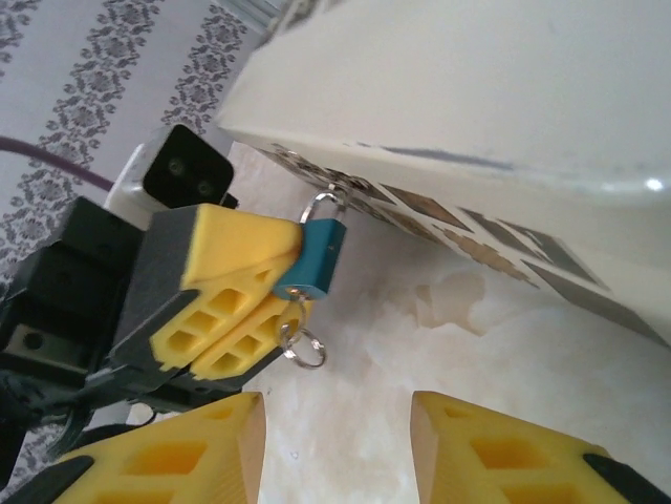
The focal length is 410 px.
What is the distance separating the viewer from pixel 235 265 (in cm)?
12.8

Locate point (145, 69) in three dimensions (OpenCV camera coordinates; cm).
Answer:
(-30.2, -29.6, 64.9)

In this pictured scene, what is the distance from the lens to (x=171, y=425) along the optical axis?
0.07 metres

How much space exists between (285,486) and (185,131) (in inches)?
7.77

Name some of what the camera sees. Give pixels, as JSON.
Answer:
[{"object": "dangling ring", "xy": [305, 348]}, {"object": "box", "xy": [472, 105]}]

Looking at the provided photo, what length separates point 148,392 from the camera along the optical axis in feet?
0.49

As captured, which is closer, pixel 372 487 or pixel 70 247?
pixel 70 247

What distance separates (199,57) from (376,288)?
0.64 metres

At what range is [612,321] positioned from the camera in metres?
0.12

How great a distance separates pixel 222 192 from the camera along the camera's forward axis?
22.0cm

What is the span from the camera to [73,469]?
0.06m

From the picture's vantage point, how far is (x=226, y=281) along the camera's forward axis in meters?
0.13

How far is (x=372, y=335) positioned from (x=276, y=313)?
0.272ft

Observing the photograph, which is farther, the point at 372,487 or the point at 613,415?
the point at 372,487

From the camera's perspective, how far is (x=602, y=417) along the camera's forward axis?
119mm

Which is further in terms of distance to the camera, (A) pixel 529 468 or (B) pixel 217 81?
(B) pixel 217 81

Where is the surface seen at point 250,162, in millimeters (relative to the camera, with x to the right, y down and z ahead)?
(-109, -120, 525)

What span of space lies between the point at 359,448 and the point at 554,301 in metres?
0.11
